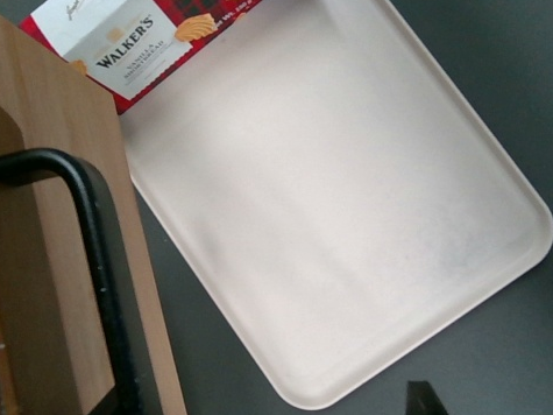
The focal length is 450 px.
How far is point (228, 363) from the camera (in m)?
0.40
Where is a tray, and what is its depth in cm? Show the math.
Position in the image: (334, 192)
Endpoints: (215, 40), (437, 333)
Span in pixels = √((437 - 215)² + (333 - 40)²) = 368 px
Actual span ≈ 31.7 cm
Distance from the camera = focal length · actual span / span in pixels = 450 · 31.7 / 368 = 38.8 cm
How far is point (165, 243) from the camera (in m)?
0.41
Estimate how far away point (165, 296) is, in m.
0.41
